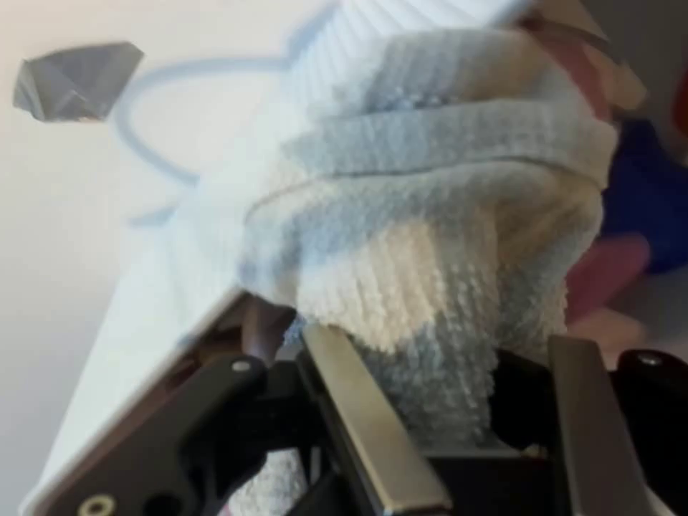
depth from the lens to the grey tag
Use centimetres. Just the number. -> 29
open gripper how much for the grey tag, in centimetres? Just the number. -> 4
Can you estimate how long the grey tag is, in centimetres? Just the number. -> 6
